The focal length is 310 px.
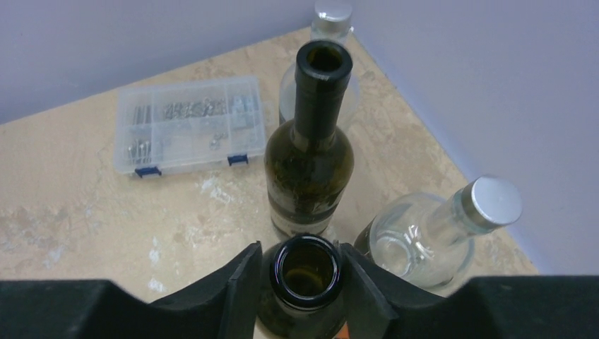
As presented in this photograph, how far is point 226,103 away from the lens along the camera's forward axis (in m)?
0.450

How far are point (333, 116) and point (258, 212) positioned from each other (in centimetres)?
26.5

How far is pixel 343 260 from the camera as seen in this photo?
0.386ft

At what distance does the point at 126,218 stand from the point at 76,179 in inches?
3.89

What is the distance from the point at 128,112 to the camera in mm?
429

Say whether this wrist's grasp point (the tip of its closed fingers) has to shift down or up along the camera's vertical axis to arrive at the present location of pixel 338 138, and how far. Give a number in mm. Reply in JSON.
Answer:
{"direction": "up", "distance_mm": 62}

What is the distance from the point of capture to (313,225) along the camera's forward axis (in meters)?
0.307

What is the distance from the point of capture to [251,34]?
55.9 centimetres

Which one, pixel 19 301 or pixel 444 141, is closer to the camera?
pixel 19 301

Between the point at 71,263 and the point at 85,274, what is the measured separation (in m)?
0.024

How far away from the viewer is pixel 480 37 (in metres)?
0.371

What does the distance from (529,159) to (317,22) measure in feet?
1.022

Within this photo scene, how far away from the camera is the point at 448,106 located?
0.458 m

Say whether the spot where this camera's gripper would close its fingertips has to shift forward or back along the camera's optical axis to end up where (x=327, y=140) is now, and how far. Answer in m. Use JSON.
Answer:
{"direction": "forward", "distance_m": 0.060}

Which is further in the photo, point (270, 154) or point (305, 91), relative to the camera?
point (270, 154)

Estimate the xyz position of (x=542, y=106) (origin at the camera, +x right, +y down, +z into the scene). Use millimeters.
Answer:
(264, -74, 336)

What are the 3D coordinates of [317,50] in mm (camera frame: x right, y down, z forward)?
(7, -65, 162)

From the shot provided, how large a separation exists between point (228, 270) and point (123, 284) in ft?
1.149

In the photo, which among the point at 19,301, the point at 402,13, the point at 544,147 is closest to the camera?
the point at 19,301

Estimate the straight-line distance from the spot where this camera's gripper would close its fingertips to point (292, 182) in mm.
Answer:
92

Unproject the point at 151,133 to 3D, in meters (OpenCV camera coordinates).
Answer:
(-0.210, -0.054, 0.418)

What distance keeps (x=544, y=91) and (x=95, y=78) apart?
0.617 m

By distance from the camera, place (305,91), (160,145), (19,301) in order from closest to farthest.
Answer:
(19,301) < (305,91) < (160,145)

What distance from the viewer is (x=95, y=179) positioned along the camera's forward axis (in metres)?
0.425

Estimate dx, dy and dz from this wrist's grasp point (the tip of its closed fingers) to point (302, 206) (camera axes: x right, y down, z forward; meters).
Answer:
(0.000, -0.008, 0.111)

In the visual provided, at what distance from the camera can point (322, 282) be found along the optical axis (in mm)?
122
